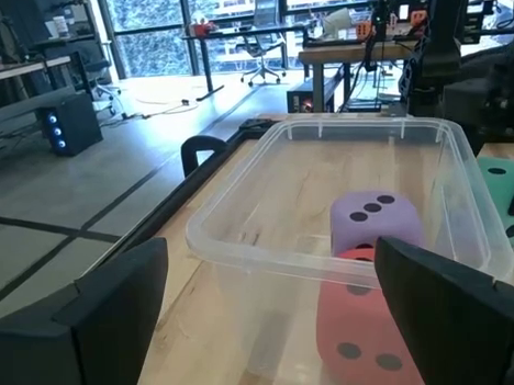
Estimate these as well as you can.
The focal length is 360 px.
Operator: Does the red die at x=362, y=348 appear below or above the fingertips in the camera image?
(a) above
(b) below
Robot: b
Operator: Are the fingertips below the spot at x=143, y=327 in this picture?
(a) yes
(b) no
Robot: b
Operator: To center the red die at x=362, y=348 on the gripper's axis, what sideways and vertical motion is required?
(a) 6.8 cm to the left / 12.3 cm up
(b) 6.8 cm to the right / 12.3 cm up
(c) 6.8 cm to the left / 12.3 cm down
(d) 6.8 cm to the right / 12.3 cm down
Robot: d
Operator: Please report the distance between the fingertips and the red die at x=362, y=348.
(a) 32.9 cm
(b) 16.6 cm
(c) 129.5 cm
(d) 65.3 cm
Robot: b
